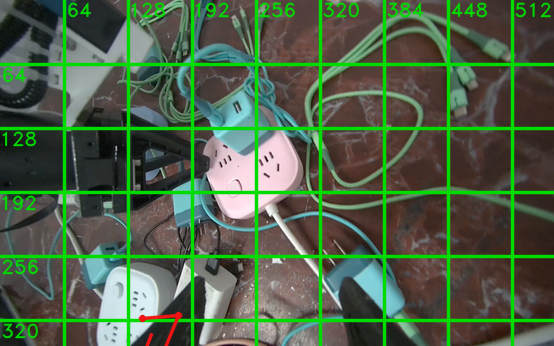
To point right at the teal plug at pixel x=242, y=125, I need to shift 0.8 inches to the left and 1.9 inches up.
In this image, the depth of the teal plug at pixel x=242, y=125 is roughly 6.5 inches.
